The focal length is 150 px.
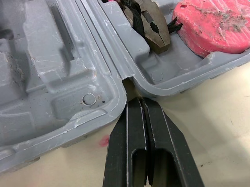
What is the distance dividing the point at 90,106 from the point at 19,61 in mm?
52

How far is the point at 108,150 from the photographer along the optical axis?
61mm

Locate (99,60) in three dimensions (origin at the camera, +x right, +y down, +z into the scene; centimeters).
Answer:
(-1.5, -1.9, 8.9)

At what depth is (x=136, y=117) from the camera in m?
0.077

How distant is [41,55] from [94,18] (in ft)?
0.141

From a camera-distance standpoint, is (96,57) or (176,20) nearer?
(96,57)

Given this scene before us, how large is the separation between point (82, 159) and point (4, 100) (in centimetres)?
5.5

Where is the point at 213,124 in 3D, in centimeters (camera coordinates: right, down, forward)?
(5.9, 2.0, 10.1)

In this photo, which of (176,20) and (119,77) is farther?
(176,20)

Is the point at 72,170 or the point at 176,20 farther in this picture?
the point at 176,20

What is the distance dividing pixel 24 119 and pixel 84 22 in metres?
0.071

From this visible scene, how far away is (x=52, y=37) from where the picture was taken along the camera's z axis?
100mm

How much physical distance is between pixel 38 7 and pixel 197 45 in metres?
0.116

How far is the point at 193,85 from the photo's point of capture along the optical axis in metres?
0.091

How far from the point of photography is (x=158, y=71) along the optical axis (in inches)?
3.93

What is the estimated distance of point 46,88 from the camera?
0.091 m

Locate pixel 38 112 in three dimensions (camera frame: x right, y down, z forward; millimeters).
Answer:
(-49, 11, 85)

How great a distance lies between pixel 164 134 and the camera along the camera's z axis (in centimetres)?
6.4

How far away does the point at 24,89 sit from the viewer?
8.8 centimetres

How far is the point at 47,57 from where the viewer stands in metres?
0.093

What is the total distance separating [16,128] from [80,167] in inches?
1.60
